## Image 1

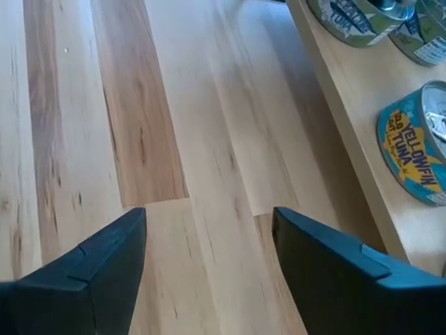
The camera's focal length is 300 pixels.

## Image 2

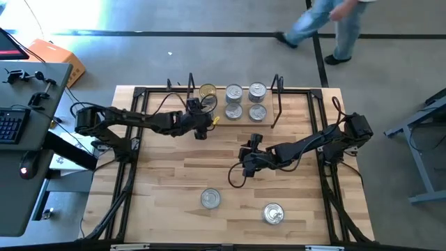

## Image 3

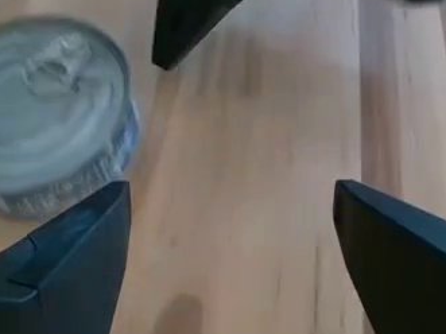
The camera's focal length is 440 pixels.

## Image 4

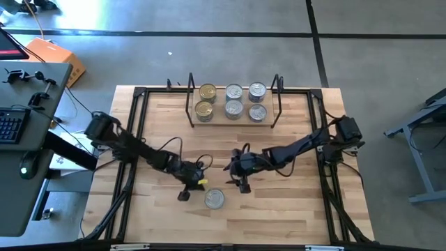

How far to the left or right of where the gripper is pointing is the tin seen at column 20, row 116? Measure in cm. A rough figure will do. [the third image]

8 cm to the left

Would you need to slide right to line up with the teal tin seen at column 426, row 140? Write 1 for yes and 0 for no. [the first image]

1

